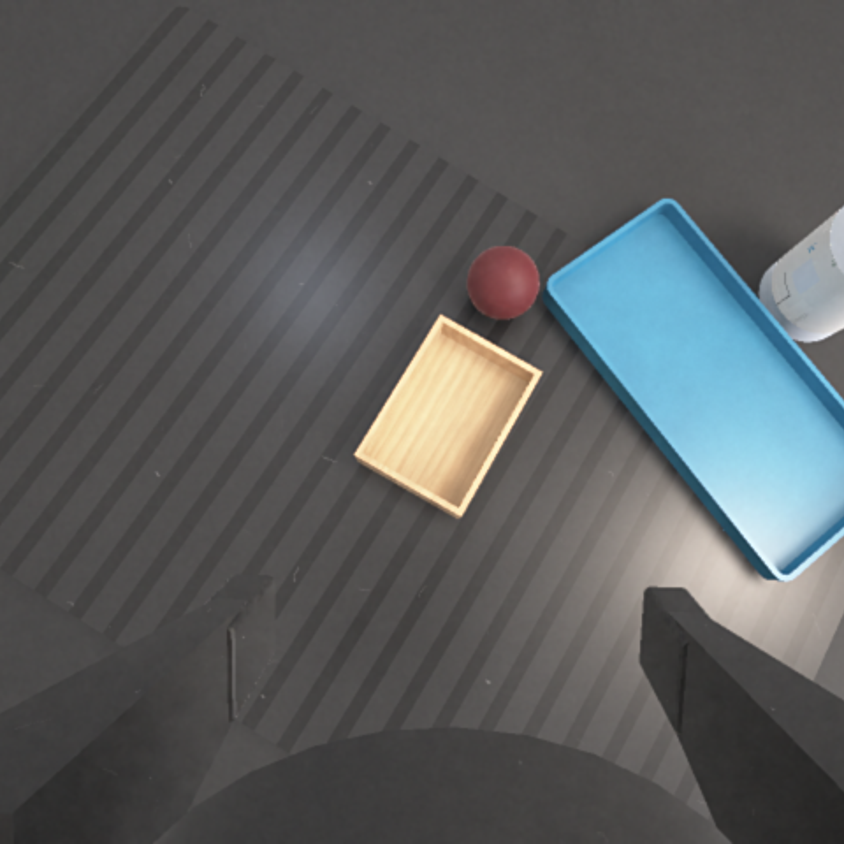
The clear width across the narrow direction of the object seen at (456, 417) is 5.7 centimetres.
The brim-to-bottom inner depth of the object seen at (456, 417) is 1.9 centimetres.
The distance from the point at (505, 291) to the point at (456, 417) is 7.3 centimetres.
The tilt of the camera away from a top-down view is 12°.
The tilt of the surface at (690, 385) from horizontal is 0°.
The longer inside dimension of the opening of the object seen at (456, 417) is 8.2 centimetres.
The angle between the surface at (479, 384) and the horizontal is 0°.
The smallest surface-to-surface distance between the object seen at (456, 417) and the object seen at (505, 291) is 1.4 centimetres.
